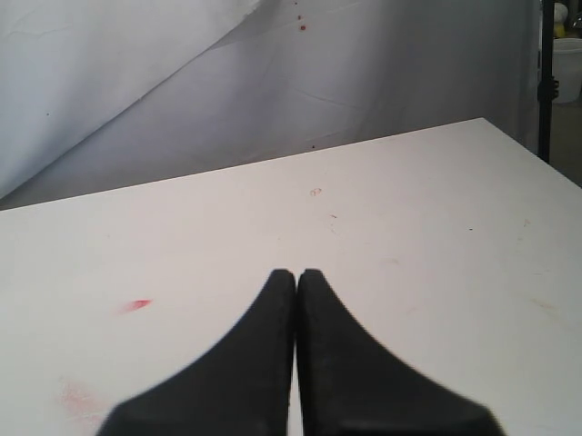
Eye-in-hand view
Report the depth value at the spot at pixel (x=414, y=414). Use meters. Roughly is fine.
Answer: 0.05 m
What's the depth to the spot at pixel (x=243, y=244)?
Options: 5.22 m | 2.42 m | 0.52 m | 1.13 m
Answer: 0.52 m
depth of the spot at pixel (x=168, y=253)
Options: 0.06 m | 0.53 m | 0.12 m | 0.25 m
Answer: 0.53 m
